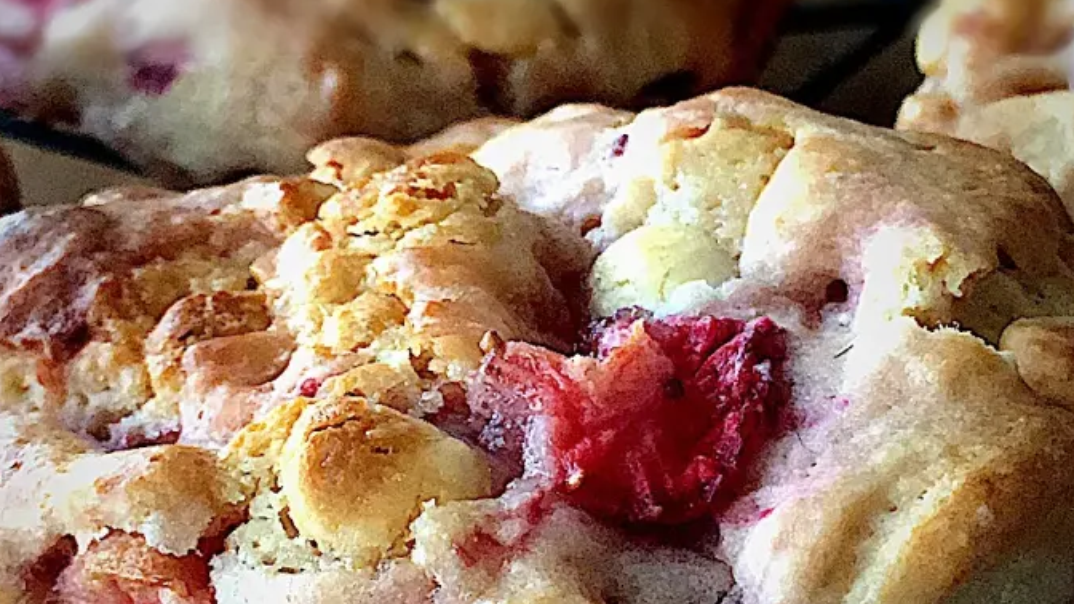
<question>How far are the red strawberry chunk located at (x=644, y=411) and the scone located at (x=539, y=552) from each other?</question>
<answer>1.1 centimetres</answer>
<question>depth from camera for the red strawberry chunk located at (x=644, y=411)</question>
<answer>15.7 centimetres</answer>
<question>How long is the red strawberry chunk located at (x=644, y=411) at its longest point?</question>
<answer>1.7 centimetres</answer>
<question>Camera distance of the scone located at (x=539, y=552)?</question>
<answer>15.1 centimetres</answer>
